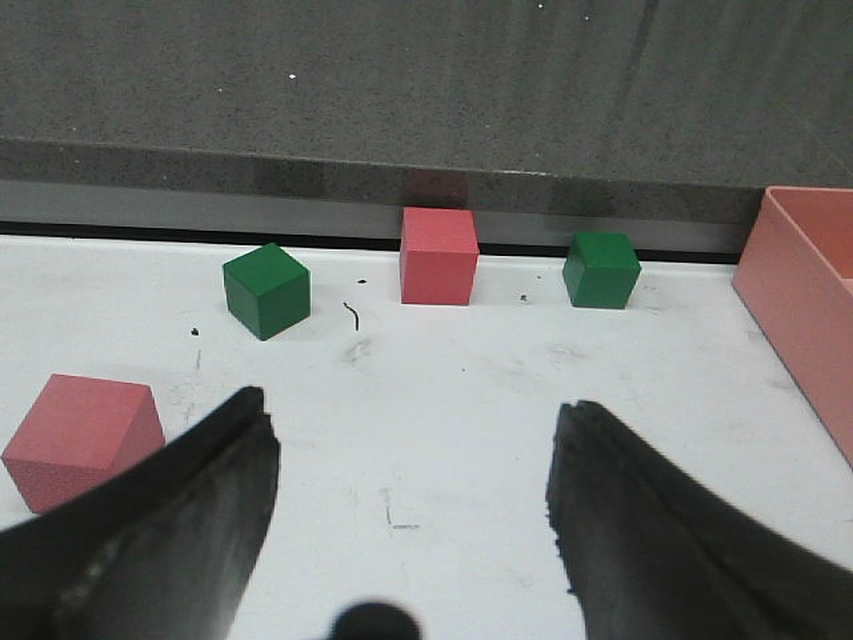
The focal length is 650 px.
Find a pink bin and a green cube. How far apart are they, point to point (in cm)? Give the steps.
Pink bin: pixel (795, 270), depth ≈ 53.5 cm
Green cube: pixel (268, 286), depth ≈ 49.3 cm
Offset in the image plane ≈ 41.8 cm
Depth offset = 53.5 − 49.3 = 4.2 cm
Total distance = √(offset in the image plane² + depth offset²) = √(41.8² + 4.2²) = 42.0 cm
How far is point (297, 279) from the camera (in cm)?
50.6
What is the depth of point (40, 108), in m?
0.557
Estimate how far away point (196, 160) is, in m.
0.541
